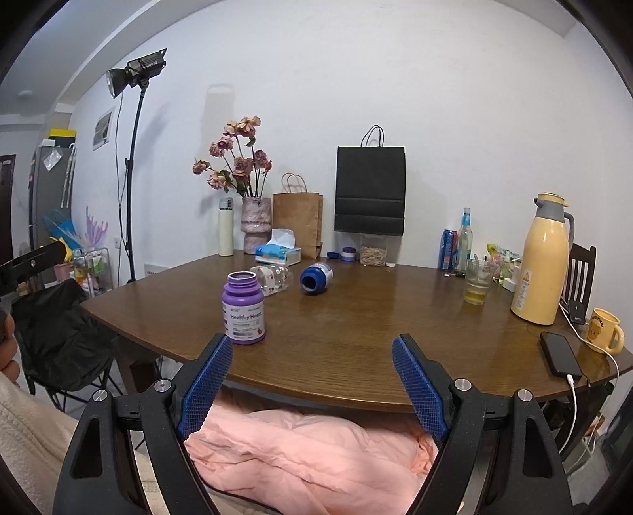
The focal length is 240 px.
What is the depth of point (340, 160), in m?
0.831
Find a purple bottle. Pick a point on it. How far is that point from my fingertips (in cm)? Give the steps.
Where the fingertips would meet: at (315, 336), depth ≈ 12.9 cm
Purple bottle: at (242, 297), depth ≈ 32.4 cm
Ahead = object depth − fingertip depth = 32.4 − 12.9 = 19.5 cm
Right of the fingertips ≈ -9.8 cm
Down from the fingertips ≈ 0.2 cm
Distance = √(ahead² + right² + down²) = √(19.5² + (-9.8)² + 0.2²) = 21.8 cm
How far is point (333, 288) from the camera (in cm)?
62.0
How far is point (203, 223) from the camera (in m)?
1.156
